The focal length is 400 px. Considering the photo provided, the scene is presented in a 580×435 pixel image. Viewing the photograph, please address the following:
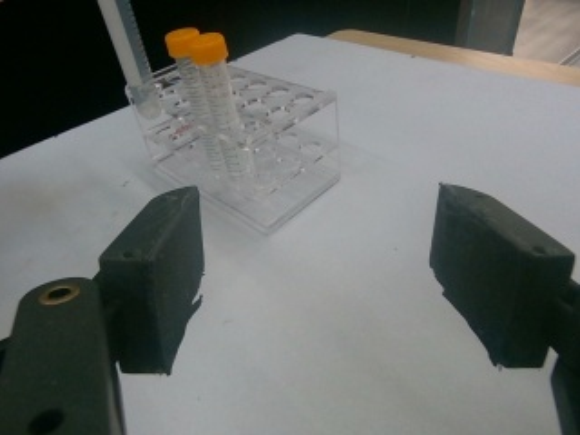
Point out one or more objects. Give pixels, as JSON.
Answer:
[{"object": "clear rack", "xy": [269, 171]}]

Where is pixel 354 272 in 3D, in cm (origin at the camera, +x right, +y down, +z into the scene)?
(3.9, 3.4, 24.0)

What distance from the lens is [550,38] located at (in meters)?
2.252

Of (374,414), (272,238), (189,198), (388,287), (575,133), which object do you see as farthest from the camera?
(575,133)

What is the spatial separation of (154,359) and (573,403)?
2.89 inches

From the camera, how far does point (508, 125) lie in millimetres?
340

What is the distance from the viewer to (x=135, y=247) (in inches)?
2.92

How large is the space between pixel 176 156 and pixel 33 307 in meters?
0.312

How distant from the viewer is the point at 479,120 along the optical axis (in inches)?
13.89

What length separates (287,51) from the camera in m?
0.543

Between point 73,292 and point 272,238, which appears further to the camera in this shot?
point 272,238

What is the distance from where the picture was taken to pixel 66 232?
302 millimetres

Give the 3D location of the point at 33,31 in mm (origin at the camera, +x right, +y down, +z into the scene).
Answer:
(-464, -337, 707)

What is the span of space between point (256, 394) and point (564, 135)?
31.5 cm

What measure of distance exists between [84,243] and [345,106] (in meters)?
0.272

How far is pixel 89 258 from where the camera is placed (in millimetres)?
278

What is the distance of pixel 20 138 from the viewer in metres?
0.781

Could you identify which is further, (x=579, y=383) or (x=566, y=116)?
(x=566, y=116)
